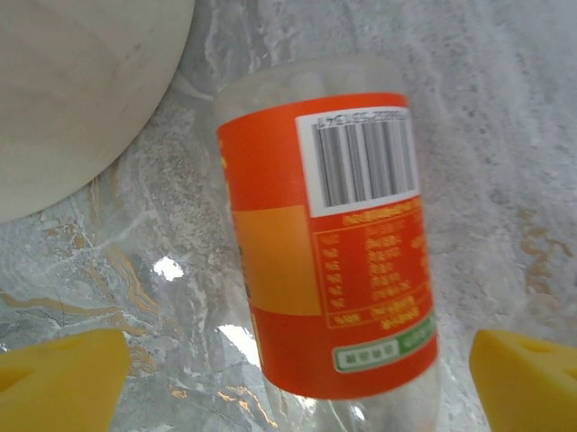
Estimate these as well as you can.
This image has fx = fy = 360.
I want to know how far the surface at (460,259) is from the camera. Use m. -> 0.143 m
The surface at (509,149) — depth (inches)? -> 5.6 in
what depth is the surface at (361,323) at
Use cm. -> 8.9 cm
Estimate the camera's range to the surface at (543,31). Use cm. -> 13.9 cm
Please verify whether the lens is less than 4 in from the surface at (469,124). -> No
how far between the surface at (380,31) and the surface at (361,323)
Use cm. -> 11.6 cm
